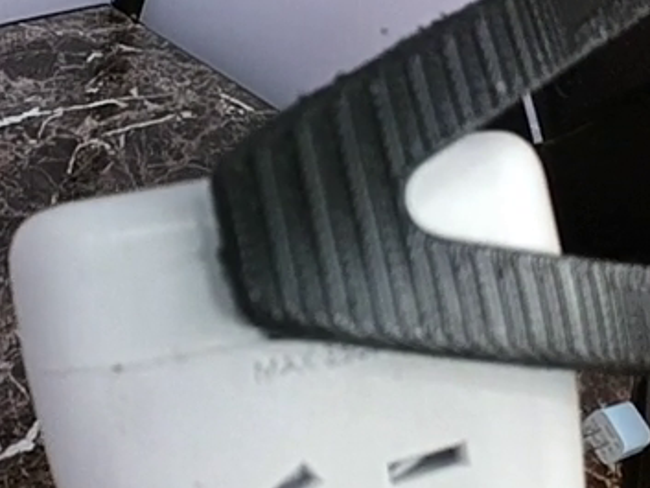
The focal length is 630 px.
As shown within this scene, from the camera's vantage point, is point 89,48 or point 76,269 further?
point 89,48

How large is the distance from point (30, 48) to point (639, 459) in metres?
0.660

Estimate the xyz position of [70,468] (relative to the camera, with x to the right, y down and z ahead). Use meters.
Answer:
(-0.024, 0.022, 0.054)

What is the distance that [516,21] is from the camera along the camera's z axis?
5.2 centimetres

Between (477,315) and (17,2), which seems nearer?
(477,315)

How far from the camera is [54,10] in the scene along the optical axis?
2.171 feet

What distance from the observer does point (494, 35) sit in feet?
0.171

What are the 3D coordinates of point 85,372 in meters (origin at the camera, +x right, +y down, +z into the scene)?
(-0.021, 0.012, 0.052)

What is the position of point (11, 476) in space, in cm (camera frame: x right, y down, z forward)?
(-15.0, 11.6, 26.9)

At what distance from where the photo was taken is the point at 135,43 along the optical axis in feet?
2.115

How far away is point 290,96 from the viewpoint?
732mm

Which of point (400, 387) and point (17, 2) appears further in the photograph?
point (17, 2)

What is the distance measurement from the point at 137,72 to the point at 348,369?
0.603 metres

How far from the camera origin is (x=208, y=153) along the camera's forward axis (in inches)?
21.36

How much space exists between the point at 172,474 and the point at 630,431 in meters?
0.479

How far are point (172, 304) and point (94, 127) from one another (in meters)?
0.496

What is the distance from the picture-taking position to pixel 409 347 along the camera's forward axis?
51 millimetres

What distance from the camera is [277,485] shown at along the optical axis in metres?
0.055

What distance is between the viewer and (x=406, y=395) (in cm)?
5.6
